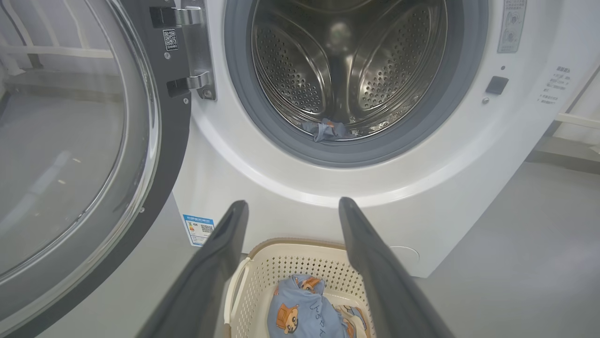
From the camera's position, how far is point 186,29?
26.1cm

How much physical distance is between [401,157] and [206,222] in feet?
1.311

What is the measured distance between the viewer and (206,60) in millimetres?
301

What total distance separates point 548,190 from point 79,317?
1510 millimetres

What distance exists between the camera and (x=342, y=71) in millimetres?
588

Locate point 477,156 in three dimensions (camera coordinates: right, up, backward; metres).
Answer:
(0.264, 0.012, -0.331)

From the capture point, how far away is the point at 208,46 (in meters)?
0.293

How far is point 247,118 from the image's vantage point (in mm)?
351

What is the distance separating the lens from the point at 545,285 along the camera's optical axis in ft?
1.760

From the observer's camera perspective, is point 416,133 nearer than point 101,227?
No

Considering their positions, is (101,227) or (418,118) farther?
(418,118)

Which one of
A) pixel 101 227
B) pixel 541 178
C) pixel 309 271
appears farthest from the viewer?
pixel 541 178

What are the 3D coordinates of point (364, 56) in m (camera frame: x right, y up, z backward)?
(0.162, 0.270, -0.566)

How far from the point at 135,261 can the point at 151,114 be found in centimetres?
43.7

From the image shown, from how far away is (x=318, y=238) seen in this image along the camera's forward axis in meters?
0.470

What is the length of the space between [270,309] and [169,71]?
43.2 cm

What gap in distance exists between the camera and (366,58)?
0.571m

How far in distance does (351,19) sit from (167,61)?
42.9cm

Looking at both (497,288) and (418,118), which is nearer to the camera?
(418,118)

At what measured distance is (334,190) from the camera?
415 millimetres

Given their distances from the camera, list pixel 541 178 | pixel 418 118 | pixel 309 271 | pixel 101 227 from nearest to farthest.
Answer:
pixel 101 227 → pixel 418 118 → pixel 309 271 → pixel 541 178

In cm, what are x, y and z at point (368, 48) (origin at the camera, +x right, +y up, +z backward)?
(16.8, 28.5, -55.3)

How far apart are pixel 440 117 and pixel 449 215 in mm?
189
